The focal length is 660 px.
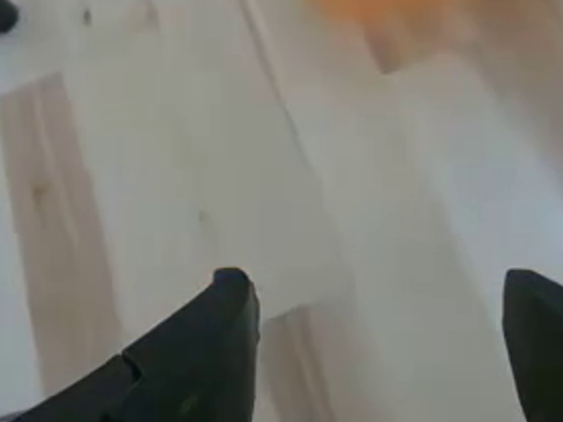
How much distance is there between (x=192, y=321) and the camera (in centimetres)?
8.7

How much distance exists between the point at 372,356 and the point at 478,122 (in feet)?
0.332

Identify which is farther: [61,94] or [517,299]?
[61,94]

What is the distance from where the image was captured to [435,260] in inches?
9.81

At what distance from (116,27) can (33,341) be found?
14.9cm

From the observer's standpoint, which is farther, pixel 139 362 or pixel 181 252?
pixel 181 252

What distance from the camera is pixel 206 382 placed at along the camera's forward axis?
75 millimetres

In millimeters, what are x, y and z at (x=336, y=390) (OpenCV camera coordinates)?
(21, 66, 244)

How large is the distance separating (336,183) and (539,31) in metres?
0.106

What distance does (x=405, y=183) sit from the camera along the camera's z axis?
0.261 metres

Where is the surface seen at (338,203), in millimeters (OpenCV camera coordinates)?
(23, -3, 265)

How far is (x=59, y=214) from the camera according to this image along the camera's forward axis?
294 mm

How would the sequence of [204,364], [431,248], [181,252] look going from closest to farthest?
1. [204,364]
2. [431,248]
3. [181,252]

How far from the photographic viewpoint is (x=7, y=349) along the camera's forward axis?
282mm

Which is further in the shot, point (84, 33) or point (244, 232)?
point (84, 33)

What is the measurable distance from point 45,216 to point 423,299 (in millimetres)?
167

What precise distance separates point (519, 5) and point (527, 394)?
218 mm

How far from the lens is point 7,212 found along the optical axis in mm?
303

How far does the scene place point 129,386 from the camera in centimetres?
6.9

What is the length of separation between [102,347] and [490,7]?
214mm

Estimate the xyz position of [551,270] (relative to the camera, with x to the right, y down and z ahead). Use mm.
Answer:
(99, 22, 237)

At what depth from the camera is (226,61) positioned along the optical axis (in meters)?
0.297

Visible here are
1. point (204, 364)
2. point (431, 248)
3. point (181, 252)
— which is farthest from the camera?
point (181, 252)
